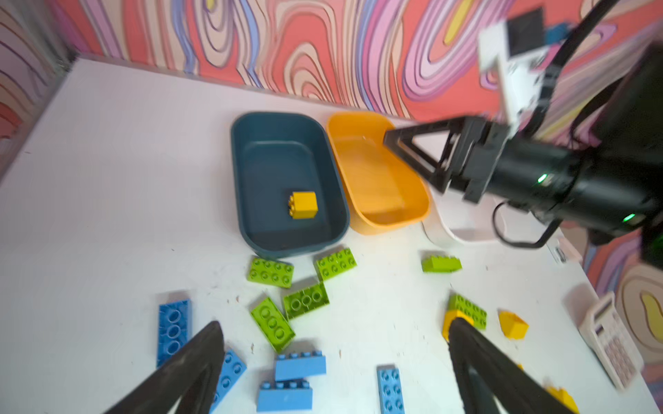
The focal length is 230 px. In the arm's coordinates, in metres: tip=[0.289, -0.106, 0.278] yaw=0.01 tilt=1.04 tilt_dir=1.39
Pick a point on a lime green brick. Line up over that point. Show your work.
Lime green brick: pixel (279, 334)
Where the gripper would land: (270, 350)
Error right in the image ≈ 0.010 m
Error up in the image ≈ 0.018 m
Image right, in the arm's axes = (cos(yaw), sin(yaw)) = (cos(0.01), sin(0.01)) = (1.000, 0.010)
Image up, in the arm's axes = (-sin(yaw), cos(yaw)) = (-0.010, 1.000)
Move = error right × image right + error up × image up = 0.010 × (1.000, 0.010) + 0.018 × (-0.010, 1.000) = (0.010, 0.018) m
Target = tip + move = (0.289, -0.106) + (0.010, 0.018) = (0.299, -0.088) m
Length of the move = √(0.010² + 0.018²) = 0.021 m
Already lined up (within 0.02 m)? 0.021 ≥ 0.02, so no
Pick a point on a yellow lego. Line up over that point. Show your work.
Yellow lego: pixel (302, 203)
Where the gripper would land: (270, 350)
Error right in the image ≈ 0.024 m
Error up in the image ≈ 0.197 m
Image right, in the arm's axes = (cos(yaw), sin(yaw)) = (cos(0.01), sin(0.01)) = (1.000, 0.010)
Image up, in the arm's axes = (-sin(yaw), cos(yaw)) = (-0.010, 1.000)
Move = error right × image right + error up × image up = 0.024 × (1.000, 0.010) + 0.197 × (-0.010, 1.000) = (0.022, 0.197) m
Target = tip + move = (0.289, -0.106) + (0.022, 0.197) = (0.311, 0.091) m
Length of the move = √(0.022² + 0.197²) = 0.198 m
Already lined up (within 0.02 m)? 0.198 ≥ 0.02, so no
